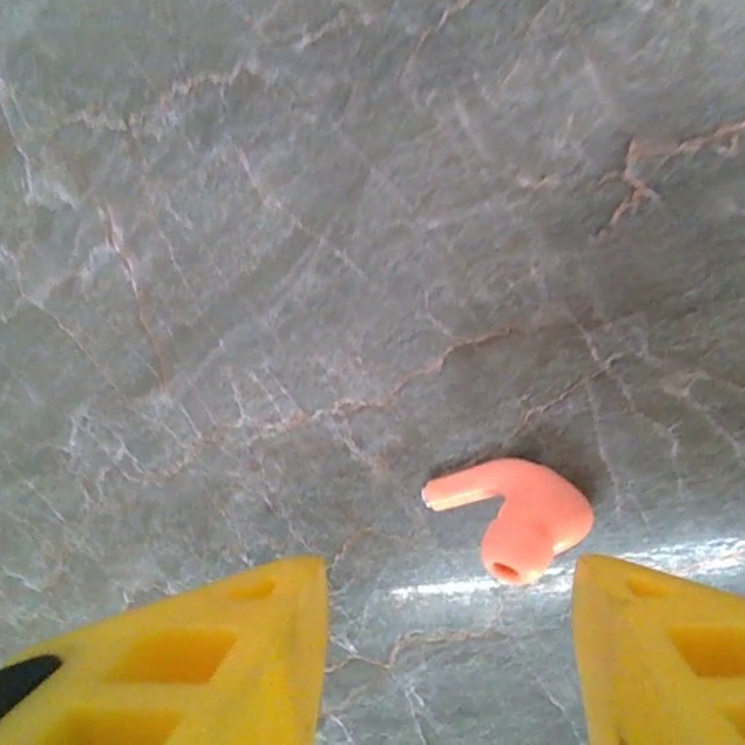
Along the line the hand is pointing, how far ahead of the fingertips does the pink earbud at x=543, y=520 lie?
0.023 m more.
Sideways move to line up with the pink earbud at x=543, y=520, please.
Probably 0.017 m to the right.
